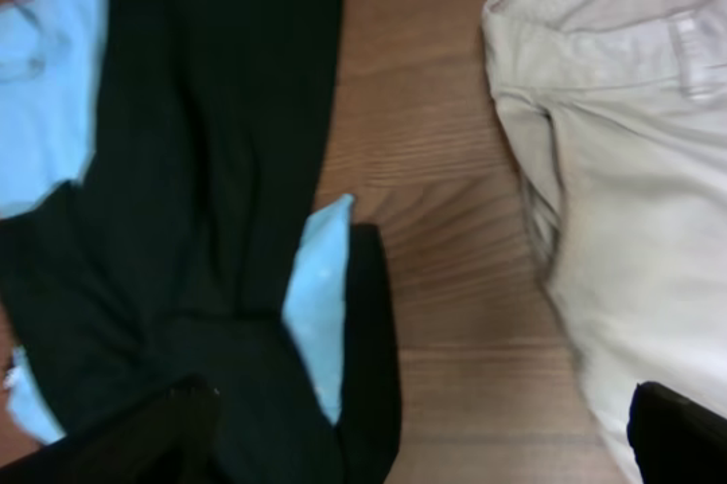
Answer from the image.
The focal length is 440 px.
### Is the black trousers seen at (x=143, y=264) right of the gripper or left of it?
Left.

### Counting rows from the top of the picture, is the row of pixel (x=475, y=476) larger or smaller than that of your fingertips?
Larger.

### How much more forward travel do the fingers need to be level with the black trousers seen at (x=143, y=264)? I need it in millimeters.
235 millimeters.

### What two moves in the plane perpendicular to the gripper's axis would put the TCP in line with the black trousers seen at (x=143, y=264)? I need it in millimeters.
226 millimeters left and 97 millimeters down.

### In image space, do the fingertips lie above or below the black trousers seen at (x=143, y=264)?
Below.

